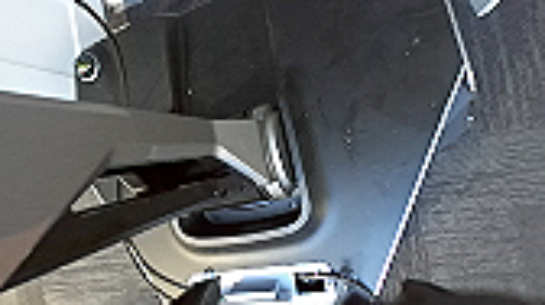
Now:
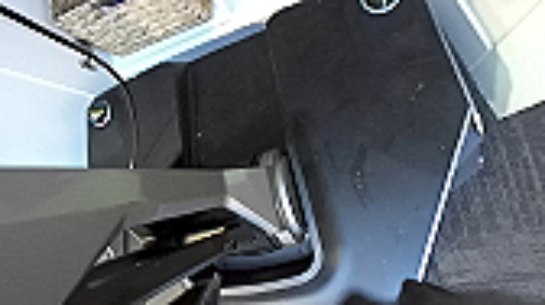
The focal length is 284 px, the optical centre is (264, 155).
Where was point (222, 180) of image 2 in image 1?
[211, 128]
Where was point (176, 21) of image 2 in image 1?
out of view
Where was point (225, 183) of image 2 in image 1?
[214, 131]
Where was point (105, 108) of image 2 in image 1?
[92, 62]
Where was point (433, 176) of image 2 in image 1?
[421, 134]
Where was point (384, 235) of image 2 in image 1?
[370, 189]
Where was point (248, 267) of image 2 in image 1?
[239, 221]
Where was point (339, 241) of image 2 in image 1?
[326, 194]
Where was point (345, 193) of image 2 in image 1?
[335, 148]
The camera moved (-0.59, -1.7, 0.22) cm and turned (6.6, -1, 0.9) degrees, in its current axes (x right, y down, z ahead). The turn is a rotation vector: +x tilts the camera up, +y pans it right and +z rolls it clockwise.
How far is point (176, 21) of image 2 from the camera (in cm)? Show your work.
In image 1: out of view, so can't triangulate
Depth by eye ≈ 70.2 cm
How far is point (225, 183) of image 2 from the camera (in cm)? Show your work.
In image 1: (214, 131)
Lens distortion: small
Corrected for the turn = (214, 131) rotated by (-6.6, 1, -0.9) degrees = (219, 165)
Shift in y = 165 - 183 = -18 px
Pixels from centre = 165 - 155 = 10 px
Depth = (focal length × move down - pixels from centre × move ahead) / shift = (284 × (-1.7) - 10 × 0.22) / (-18) = (-482.8 - 2.2) / (-18) = -485 / (-18) = 26.9 cm
